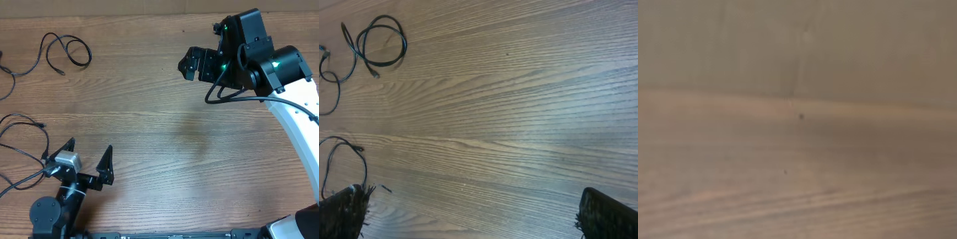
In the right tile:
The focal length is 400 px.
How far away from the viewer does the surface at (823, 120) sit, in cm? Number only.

66.9

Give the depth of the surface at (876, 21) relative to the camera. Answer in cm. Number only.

71.3

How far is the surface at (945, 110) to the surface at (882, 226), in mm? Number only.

458

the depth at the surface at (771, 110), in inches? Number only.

25.7

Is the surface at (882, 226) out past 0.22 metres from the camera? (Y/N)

Y

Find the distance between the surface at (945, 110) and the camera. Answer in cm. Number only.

85.3

